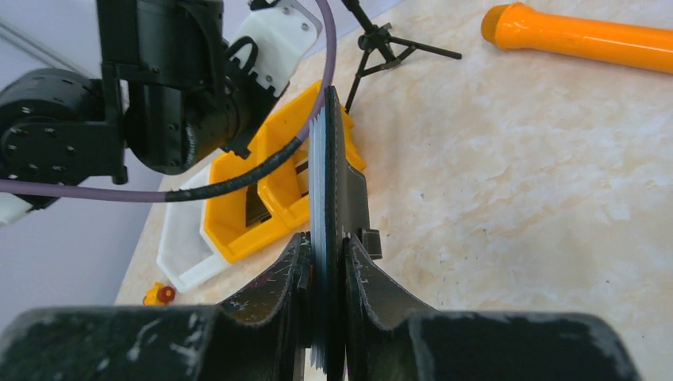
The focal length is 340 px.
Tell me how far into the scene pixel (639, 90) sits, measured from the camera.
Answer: around 12.1 in
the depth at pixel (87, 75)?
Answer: around 33.8 in
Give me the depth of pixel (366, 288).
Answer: around 3.4 in
